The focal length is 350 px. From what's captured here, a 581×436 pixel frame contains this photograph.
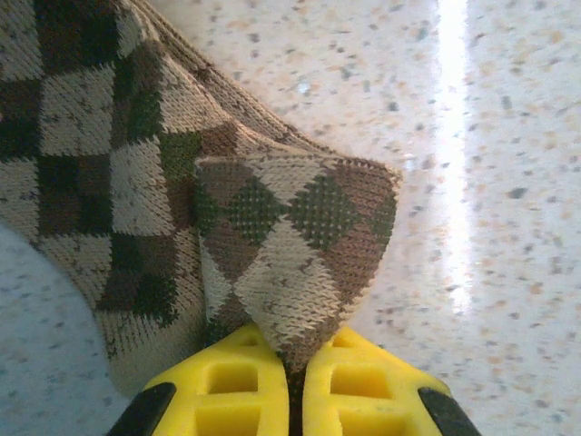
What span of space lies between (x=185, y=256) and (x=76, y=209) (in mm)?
40

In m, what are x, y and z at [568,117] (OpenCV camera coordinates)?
(0.087, -0.031, 0.109)

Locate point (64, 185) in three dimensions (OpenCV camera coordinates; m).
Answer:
(-0.068, -0.010, 0.105)

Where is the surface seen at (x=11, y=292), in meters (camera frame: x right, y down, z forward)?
(-0.094, 0.025, 0.117)

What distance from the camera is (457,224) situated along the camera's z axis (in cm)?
11.3

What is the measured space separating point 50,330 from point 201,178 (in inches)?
3.33

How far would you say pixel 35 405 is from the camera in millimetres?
122

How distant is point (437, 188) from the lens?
112 mm

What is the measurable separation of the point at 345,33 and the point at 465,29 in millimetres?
37

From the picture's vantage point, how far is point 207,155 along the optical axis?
94 mm

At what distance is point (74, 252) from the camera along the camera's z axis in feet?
0.353

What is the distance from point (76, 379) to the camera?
0.396ft

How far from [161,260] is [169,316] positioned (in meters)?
0.016

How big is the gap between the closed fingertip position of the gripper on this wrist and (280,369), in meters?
0.026

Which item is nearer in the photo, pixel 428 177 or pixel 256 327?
pixel 256 327

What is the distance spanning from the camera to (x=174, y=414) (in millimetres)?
55

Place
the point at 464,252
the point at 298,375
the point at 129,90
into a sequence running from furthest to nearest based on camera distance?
the point at 464,252 > the point at 129,90 > the point at 298,375

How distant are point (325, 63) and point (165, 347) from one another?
3.76 inches

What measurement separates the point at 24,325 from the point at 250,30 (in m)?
0.122

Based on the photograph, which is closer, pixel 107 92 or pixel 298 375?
pixel 298 375

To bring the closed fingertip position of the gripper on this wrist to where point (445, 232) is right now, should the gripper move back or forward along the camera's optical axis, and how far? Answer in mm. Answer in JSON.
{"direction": "forward", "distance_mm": 21}

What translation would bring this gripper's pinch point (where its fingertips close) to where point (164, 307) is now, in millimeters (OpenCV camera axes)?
(-36, -9, 4)

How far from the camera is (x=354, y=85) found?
0.358 feet

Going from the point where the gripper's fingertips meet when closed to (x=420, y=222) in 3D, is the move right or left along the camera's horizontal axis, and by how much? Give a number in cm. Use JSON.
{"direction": "right", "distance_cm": 4.1}

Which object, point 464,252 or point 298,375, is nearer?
point 298,375

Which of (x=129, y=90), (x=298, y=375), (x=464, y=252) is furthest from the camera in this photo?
(x=464, y=252)

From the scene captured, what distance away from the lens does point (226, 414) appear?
0.190 ft
